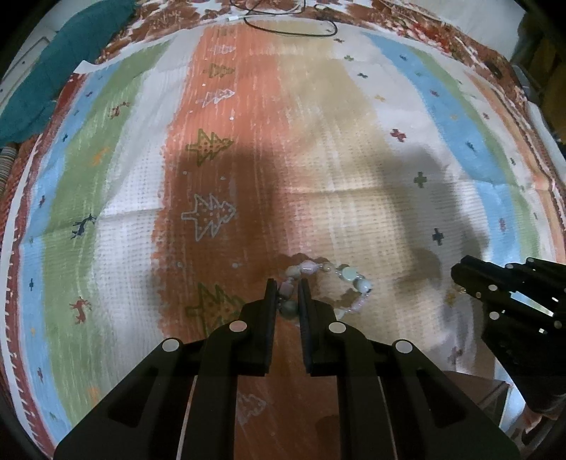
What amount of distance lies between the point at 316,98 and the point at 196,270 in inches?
7.97

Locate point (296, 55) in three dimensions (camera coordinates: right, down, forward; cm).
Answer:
(1.4, -24.5, 22.6)

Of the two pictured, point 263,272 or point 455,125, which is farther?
point 455,125

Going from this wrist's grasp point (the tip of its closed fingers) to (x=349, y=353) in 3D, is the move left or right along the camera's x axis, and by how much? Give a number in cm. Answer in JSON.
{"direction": "right", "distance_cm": 2.0}

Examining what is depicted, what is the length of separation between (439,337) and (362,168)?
0.16m

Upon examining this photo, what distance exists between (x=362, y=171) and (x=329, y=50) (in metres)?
0.23

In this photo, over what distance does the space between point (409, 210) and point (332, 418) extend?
7.05 inches

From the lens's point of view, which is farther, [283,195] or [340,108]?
[340,108]

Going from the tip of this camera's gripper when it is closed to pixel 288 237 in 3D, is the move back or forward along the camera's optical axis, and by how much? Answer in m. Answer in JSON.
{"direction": "forward", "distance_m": 0.021}

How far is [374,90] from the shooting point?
0.701 ft

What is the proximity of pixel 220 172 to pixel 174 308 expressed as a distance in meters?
0.11

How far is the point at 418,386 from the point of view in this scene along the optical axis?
0.139 ft

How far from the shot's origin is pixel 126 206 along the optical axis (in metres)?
0.14

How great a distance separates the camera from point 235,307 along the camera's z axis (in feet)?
0.43

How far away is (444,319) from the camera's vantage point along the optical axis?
0.14 meters

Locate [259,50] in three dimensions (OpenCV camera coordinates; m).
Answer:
(-0.038, -0.260, 0.225)

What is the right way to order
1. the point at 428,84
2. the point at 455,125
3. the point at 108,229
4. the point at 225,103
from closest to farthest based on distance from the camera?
the point at 108,229 → the point at 225,103 → the point at 455,125 → the point at 428,84

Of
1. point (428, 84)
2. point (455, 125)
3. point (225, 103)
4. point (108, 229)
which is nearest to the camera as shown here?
point (108, 229)

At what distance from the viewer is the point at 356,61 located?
0.24 metres

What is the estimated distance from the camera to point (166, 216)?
0.15m

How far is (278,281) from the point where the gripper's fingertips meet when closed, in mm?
13

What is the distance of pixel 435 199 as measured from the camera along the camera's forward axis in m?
0.17

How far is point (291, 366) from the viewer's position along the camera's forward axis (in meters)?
0.12

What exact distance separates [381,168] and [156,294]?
208 millimetres

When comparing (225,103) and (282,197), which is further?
(225,103)

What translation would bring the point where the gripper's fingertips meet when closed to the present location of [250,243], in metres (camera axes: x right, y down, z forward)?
(-0.024, -0.028, 0.018)

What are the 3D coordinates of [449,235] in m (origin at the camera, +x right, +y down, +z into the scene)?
(0.152, 0.002, 0.162)
